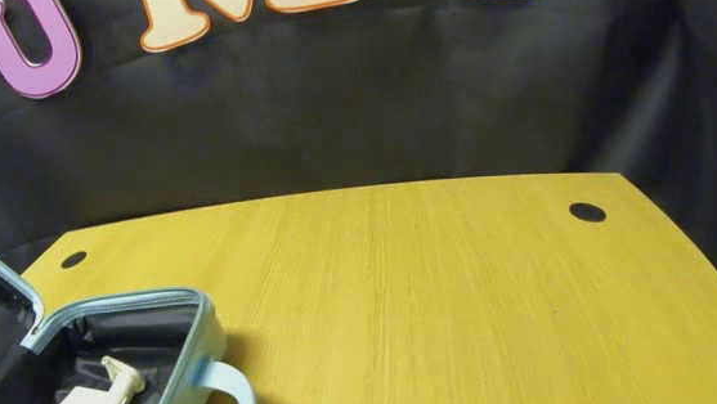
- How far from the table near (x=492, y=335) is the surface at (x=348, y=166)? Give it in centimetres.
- Approximately 42.1 centimetres
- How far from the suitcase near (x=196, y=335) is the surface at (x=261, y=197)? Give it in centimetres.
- Approximately 44.9 centimetres
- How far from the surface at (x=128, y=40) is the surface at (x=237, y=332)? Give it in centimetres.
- Approximately 57.0 centimetres
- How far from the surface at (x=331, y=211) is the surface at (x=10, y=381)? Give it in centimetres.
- Approximately 51.5 centimetres
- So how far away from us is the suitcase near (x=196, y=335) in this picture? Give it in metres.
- Approximately 0.298 metres
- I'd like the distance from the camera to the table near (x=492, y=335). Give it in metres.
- Approximately 0.360 metres
